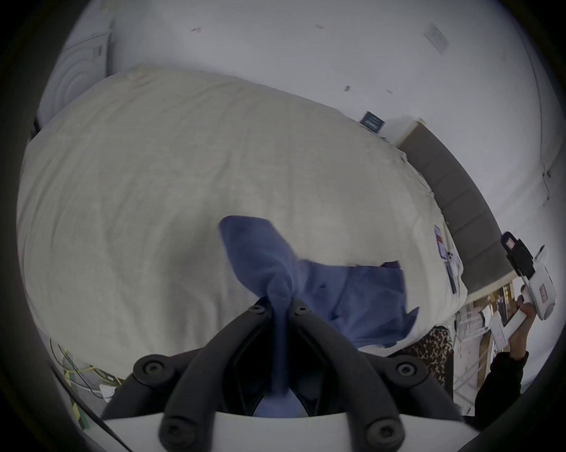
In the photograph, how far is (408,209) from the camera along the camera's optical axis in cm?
56.0

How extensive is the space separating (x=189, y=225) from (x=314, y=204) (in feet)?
0.81

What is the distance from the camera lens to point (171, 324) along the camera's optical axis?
0.545 ft

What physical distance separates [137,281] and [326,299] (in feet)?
0.91

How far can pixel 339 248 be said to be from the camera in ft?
1.08

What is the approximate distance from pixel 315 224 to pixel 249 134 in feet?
0.92

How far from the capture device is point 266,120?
1.558 ft

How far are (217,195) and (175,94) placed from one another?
47.9cm

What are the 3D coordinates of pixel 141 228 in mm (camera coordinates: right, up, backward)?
(-209, -5, -203)

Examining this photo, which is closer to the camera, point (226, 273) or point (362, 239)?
point (226, 273)

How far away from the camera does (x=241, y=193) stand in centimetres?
30.3

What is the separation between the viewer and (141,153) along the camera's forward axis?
253 mm

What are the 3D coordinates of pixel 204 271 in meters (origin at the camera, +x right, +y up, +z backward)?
(-0.107, -0.062, -0.217)

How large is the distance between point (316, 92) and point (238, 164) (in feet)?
3.00

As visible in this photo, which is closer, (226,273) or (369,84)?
(226,273)

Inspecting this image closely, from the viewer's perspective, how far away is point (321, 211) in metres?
0.36

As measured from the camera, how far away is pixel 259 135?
0.41 metres

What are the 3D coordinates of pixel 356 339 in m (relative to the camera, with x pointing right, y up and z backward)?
(0.123, -0.189, -0.233)

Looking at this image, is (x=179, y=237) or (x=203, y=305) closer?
(x=203, y=305)

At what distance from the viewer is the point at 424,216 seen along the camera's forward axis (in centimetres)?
59.8

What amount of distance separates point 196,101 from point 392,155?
3.297 feet

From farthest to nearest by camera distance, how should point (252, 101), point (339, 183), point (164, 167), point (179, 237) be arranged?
point (252, 101) > point (339, 183) > point (164, 167) > point (179, 237)

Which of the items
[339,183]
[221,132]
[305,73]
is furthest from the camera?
[305,73]
